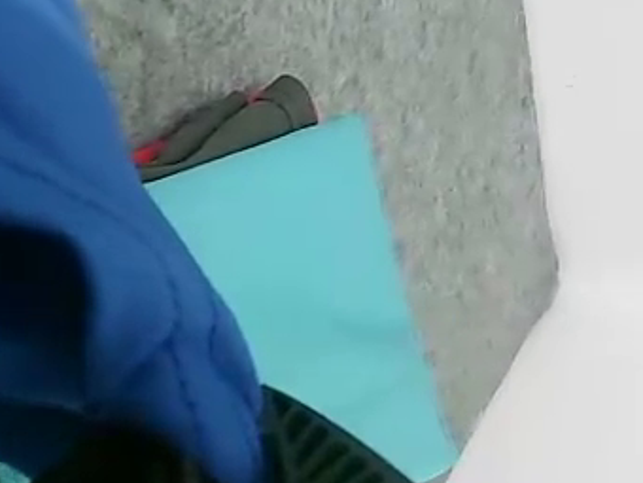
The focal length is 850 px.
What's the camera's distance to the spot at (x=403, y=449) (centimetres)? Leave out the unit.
30.1

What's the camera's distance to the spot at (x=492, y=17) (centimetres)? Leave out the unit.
50.7

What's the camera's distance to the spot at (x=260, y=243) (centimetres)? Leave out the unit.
27.5

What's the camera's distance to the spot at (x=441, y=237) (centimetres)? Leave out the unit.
50.6

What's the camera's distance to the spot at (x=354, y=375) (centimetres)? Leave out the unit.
30.0

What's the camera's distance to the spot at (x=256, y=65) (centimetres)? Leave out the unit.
34.2

